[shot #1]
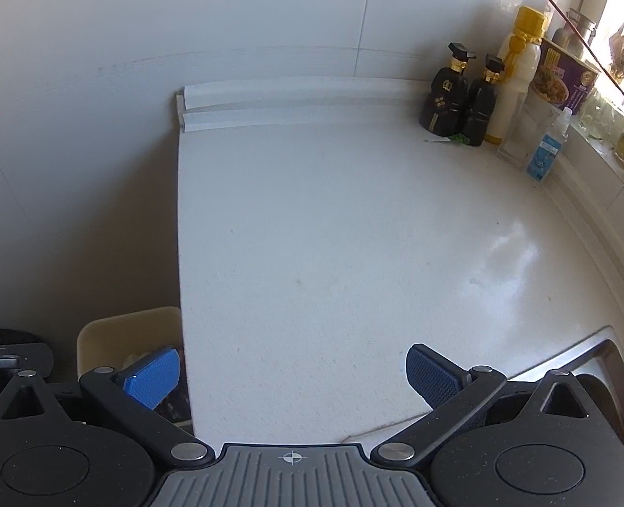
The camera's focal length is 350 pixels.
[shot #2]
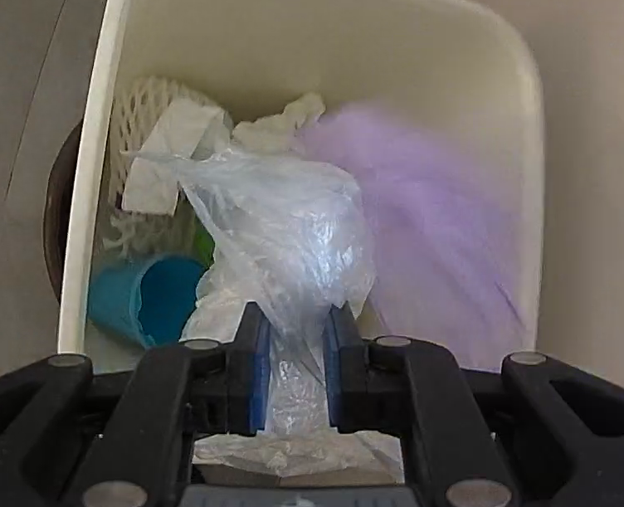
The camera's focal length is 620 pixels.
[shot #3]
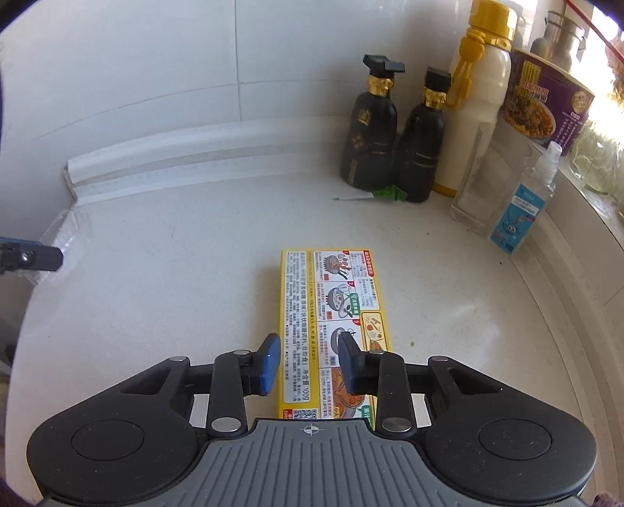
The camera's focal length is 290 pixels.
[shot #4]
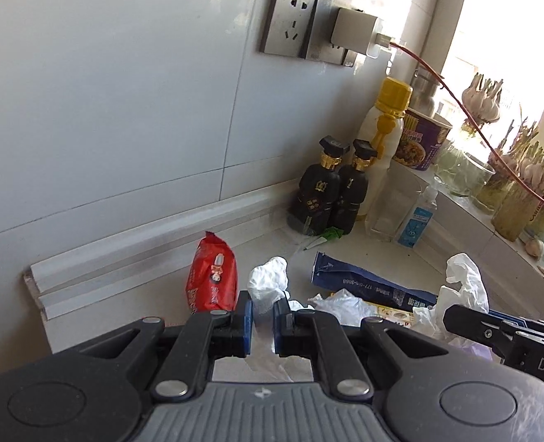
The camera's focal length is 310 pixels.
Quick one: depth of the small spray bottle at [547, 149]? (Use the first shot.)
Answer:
~466 mm.
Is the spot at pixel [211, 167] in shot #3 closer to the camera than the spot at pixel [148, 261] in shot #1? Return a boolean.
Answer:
True
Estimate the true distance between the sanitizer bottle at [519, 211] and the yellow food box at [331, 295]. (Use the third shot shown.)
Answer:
~223 mm.
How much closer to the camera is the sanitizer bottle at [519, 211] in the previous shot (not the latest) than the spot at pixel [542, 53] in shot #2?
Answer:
141 mm.
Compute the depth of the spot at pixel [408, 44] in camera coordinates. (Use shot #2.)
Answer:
~342 mm.
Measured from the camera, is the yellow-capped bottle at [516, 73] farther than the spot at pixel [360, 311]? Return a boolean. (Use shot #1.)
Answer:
True
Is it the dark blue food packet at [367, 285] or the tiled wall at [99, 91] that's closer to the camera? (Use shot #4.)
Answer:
The tiled wall.
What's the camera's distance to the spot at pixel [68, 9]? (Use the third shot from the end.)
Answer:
~658 mm.
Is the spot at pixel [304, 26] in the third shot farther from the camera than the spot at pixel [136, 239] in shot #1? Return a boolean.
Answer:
False
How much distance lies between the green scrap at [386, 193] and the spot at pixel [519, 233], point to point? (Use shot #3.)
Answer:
~160 mm.
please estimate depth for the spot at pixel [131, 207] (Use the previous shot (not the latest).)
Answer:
~292 mm.
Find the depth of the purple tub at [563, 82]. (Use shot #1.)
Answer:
~448 mm.
